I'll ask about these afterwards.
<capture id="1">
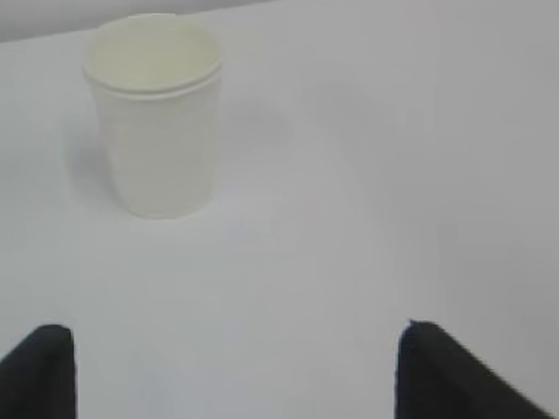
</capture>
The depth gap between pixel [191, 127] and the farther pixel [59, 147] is 8 cm.
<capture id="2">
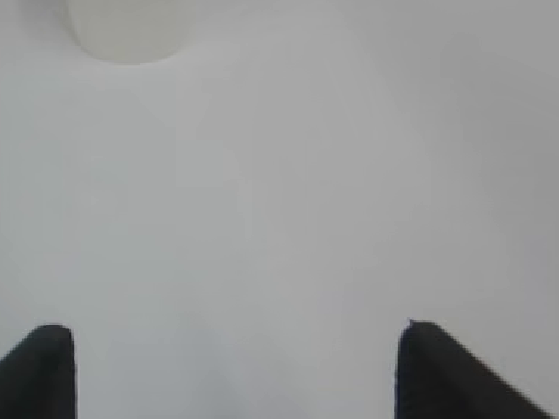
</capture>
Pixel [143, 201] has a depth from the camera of 26 cm.
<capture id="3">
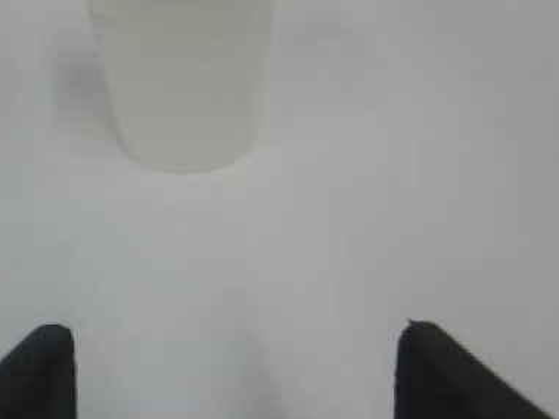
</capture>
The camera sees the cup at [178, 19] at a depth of 20 cm.
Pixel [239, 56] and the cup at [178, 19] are 3 cm apart.
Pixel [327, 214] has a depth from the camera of 24 cm.
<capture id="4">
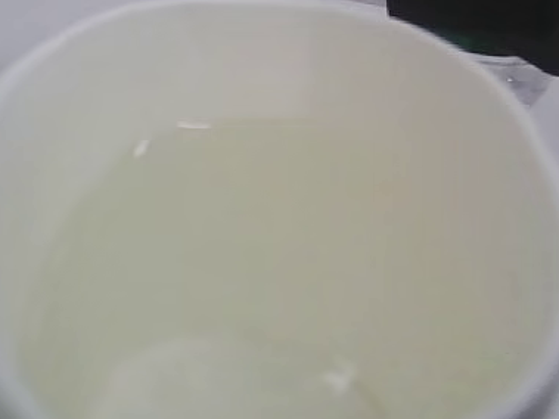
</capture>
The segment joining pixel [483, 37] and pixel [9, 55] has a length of 34 cm.
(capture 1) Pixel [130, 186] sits 36 cm from the camera.
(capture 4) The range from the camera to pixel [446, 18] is 25 cm.
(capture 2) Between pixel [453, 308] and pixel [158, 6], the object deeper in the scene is pixel [158, 6].
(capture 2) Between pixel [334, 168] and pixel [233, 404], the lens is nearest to pixel [233, 404].
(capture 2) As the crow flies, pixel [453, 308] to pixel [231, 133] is 11 cm.
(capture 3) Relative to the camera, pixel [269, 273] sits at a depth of 22 cm.
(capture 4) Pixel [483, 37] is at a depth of 24 cm.
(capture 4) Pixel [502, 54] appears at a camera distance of 24 cm.
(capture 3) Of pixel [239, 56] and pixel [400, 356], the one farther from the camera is pixel [239, 56].
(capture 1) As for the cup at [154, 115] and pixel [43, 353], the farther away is the cup at [154, 115].
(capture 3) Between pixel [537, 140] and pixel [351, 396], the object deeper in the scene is pixel [537, 140].
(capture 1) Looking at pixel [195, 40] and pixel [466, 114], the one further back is pixel [466, 114].
